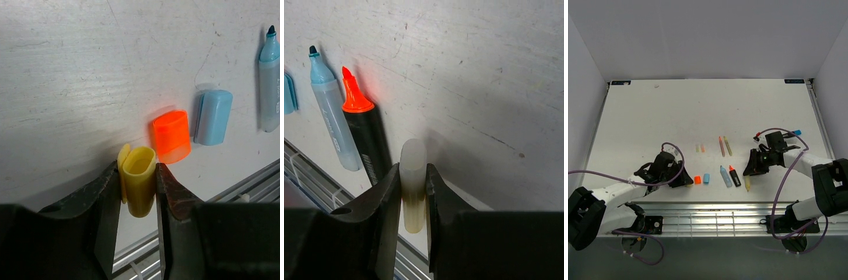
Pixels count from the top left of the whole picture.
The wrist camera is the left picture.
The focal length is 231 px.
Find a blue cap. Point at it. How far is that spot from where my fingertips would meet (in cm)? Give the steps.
Where the fingertips would meet: at (138, 167), depth ≈ 14.9 cm
Blue cap: at (212, 116), depth ≈ 16.6 cm
Forward = object depth - fingertip depth = 16.6 - 14.9 = 1.7 cm
Right of the fingertips ≈ 5.3 cm
Down from the fingertips ≈ -3.4 cm
Total distance = sqrt(forward^2 + right^2 + down^2) = sqrt(1.7^2 + 5.3^2 + (-3.4)^2) = 6.5 cm
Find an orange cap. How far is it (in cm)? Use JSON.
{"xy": [171, 136], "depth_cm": 15.2}
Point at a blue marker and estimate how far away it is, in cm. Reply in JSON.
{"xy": [270, 86], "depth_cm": 20.5}
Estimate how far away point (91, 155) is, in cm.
13.7
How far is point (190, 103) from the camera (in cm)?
16.9
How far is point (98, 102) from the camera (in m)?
0.13
